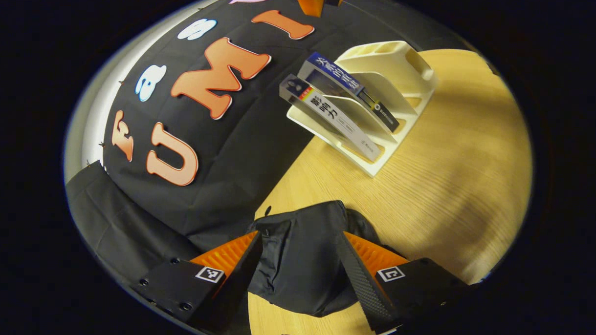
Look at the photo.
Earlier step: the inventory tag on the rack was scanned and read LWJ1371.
Prompt: In terms of depth, which comes first from the camera: the spot @ column 302, row 267 or the cream bookshelf @ column 390, row 76? Answer in a sentence.
Response: The nearer to the camera, of the spot @ column 302, row 267 and the cream bookshelf @ column 390, row 76, is the spot @ column 302, row 267.

Prompt: If I'm looking through this camera, how far away is the blue-spined book @ column 342, row 79? I need it in cm. Answer in a sentence.
Response: The depth of the blue-spined book @ column 342, row 79 is 25.0 cm.

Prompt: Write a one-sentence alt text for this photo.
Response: A two-fingered gripper with orange fingers reaches over a wooden table with a black fabric item and a white rack holding books.

Prompt: The cream bookshelf @ column 390, row 76 and the spot @ column 302, row 267: distance? I need it in cm. Answer in a sentence.
Response: A straight line from the cream bookshelf @ column 390, row 76 to the spot @ column 302, row 267 would be 52.9 cm long.

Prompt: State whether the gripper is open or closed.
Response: Open

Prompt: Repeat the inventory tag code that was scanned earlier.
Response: LWJ1371

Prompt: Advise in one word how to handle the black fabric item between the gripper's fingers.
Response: Gently

Prompt: Need depth of the point at column 212, row 106 from the camera. I need it in cm. Answer in a sentence.
Response: The point at column 212, row 106 lies at roughly 53.8 cm from the camera.

